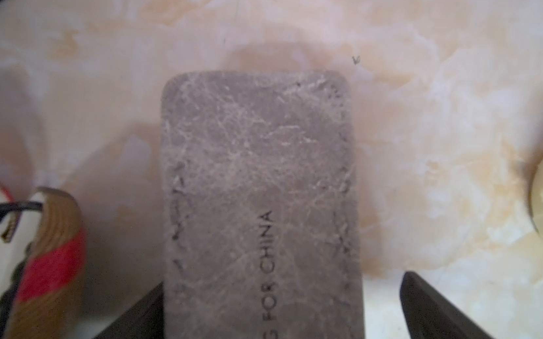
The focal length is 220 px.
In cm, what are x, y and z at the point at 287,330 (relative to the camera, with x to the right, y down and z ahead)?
(0.5, 4.9, 7.3)

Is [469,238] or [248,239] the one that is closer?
[248,239]

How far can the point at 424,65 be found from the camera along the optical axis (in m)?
0.11

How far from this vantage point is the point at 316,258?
73 mm

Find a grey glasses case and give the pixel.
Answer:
(259, 169)

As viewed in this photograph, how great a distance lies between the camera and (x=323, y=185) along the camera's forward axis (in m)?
0.07

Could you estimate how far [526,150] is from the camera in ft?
0.35

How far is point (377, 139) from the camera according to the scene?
10.7cm

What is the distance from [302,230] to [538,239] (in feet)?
0.46

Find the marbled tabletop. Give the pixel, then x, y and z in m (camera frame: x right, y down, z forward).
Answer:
[449,67], at (0.095, -0.051, 0.107)

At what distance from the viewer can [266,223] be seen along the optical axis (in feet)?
0.24

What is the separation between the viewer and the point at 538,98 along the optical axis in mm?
107

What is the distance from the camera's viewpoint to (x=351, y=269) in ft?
0.24

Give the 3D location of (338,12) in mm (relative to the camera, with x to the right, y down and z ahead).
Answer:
(34, -74, 106)

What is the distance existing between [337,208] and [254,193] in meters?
0.03

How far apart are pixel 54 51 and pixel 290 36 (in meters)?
0.11

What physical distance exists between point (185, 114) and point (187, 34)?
0.05 meters

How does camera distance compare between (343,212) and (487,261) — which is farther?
(487,261)

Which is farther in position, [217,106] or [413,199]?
[413,199]
